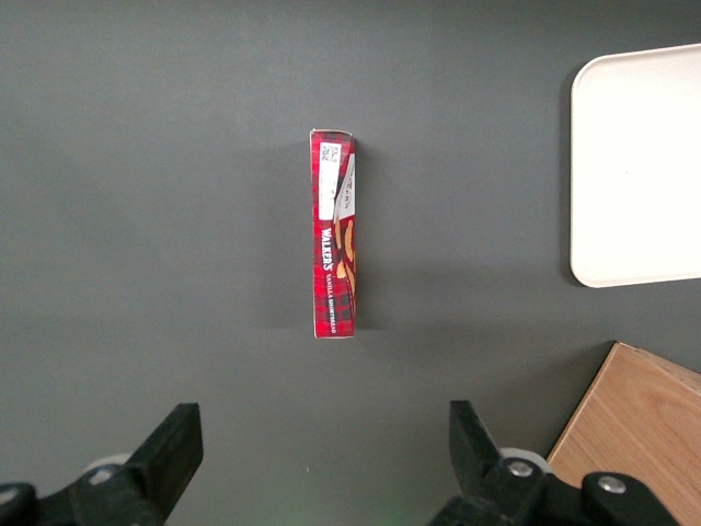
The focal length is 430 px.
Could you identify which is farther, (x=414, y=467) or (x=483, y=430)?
(x=414, y=467)

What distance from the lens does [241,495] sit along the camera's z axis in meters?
0.62

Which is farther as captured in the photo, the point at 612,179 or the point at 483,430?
the point at 612,179

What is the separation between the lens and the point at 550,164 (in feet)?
1.64

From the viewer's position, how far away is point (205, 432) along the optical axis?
593 mm

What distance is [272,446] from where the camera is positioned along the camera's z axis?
0.60 meters

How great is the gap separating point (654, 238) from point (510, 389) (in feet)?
0.85

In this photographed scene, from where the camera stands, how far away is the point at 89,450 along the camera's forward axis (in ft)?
1.98

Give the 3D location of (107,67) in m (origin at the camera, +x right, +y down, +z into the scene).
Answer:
(-0.282, -0.231, 0.484)

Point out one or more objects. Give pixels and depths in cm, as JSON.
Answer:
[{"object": "red cookie box", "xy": [335, 235], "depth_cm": 42.8}, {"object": "tray", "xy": [635, 164], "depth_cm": 49.6}]

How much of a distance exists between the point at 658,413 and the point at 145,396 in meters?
0.62

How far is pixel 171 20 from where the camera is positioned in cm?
47.1

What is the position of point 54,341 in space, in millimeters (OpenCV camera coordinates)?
(-401, 97, 566)

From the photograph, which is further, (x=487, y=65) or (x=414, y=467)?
(x=414, y=467)

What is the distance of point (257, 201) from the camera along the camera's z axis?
1.695 feet

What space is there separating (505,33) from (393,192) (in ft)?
0.69

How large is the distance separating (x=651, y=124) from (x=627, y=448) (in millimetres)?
367

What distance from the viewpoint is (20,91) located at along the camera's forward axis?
493 millimetres
